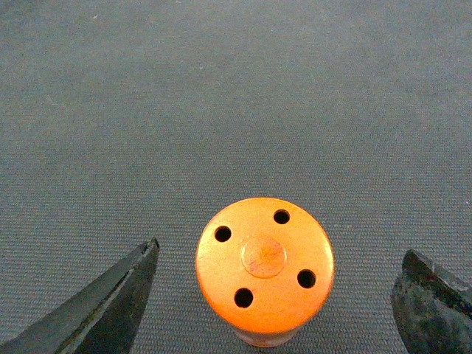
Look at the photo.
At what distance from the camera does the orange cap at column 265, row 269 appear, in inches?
3.6
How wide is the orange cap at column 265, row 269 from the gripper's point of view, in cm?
4.3
